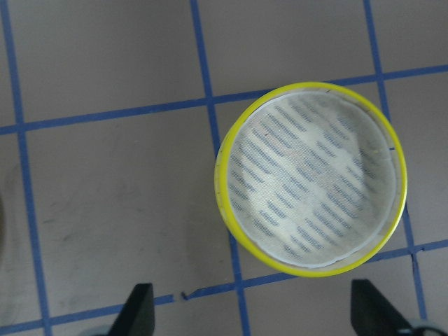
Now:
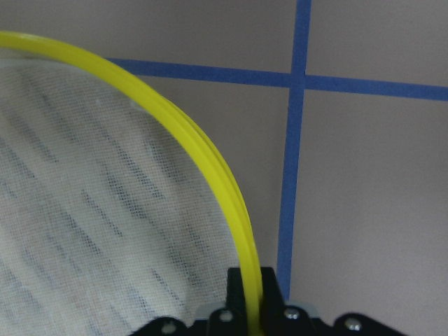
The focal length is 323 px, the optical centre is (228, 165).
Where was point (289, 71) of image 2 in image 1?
[374, 73]
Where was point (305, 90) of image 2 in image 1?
[384, 81]
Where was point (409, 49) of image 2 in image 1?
[425, 50]
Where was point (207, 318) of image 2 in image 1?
on the gripper
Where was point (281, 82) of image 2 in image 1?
[372, 79]
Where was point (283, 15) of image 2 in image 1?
[365, 47]
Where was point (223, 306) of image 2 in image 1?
on the gripper
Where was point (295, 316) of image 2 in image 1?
on the gripper
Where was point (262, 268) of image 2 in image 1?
on the gripper
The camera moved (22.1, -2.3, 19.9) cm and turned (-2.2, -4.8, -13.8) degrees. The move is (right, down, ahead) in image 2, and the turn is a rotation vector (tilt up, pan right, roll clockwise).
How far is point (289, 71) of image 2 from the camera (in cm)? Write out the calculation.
In image 1: (374, 73)
Lens distortion: small
With the camera's turn undone = (374, 73) rotated by (2.2, 4.8, 13.8) degrees = (430, 98)
Parallax in x = 430 - 289 = 141 px
Pixels from centre = 430 - 228 = 202 px
Depth = (focal length · move right - pixels from centre · move ahead) / parallax = (323 · 22.1 - 202 · 19.9) / 141 = (7138.3 - 4019.8) / 141 = 3118.5 / 141 = 22.1 cm
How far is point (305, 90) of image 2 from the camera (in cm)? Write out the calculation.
In image 1: (384, 81)
Lens distortion: small
With the camera's turn undone = (384, 81) rotated by (2.2, 4.8, 13.8) degrees = (439, 109)
Parallax in x = 439 - 305 = 134 px
Pixels from centre = 439 - 228 = 211 px
Depth = (focal length · move right - pixels from centre · move ahead) / parallax = (323 · 22.1 - 211 · 19.9) / 134 = (7138.3 - 4198.9) / 134 = 2939.4 / 134 = 21.9 cm
